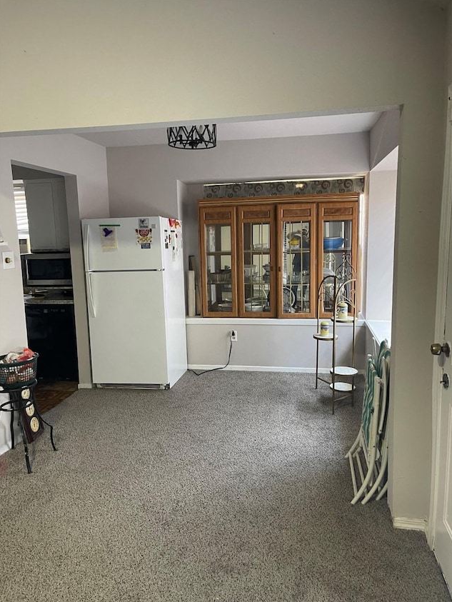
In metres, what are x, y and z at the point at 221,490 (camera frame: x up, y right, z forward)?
(-1.11, -0.03, 2.42)

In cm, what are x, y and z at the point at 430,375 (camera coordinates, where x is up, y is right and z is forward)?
(-35, 97, 193)

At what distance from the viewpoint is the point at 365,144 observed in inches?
158

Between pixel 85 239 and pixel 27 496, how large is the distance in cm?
223

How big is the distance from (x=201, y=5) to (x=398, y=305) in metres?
1.65

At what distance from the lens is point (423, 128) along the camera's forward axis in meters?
1.80

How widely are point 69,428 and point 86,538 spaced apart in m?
1.34

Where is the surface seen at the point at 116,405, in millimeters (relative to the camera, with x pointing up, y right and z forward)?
(-944, -990, 3718)

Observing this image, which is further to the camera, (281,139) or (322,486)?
(281,139)

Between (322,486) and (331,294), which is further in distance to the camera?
(331,294)

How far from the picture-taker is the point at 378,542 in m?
1.97

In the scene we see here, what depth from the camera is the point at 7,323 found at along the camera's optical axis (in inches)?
115

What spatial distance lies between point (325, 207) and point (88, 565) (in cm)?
357

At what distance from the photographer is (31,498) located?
239 centimetres

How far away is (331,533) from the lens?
204 centimetres

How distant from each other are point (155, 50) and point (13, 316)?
6.78ft

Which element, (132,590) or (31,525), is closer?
(132,590)

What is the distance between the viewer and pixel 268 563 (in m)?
1.86

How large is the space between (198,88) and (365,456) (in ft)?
7.71

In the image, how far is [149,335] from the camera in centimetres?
392

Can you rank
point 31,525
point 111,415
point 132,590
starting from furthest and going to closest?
point 111,415, point 31,525, point 132,590

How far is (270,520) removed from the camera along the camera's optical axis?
7.05ft

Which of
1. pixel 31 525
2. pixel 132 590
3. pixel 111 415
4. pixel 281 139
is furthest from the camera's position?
pixel 281 139
